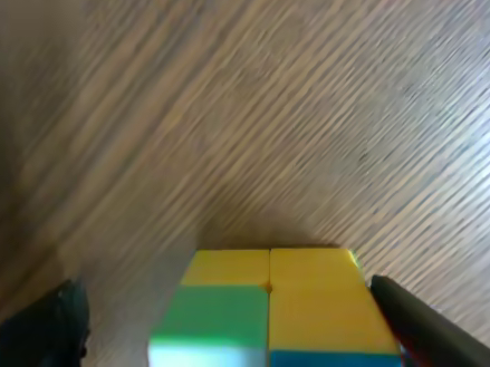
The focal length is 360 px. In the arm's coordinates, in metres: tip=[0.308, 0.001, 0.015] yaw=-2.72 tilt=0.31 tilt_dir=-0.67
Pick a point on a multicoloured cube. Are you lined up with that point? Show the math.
Multicoloured cube: at (313, 299)
Going straight down, the gripper lands at: (218, 297)
Gap right in the image ≈ 0.023 m
Gap up in the image ≈ 0.006 m
Image right, in the arm's axes = (cos(yaw), sin(yaw)) = (cos(-2.72), sin(-2.72)) = (-0.912, -0.409)
Image up, in the arm's axes = (-sin(yaw), cos(yaw)) = (0.409, -0.912)
Move = gap right × image right + gap up × image up = 0.023 × (-0.912, -0.409) + 0.006 × (0.409, -0.912) = (-0.019, -0.015) m
Target = tip + move = (0.308, 0.001) + (-0.019, -0.015) = (0.289, -0.014) m
Distance to move = √((-0.019)² + (-0.015)²) = 0.024 m
Lined up (within 0.02 m)? 0.024 ≥ 0.02, so no
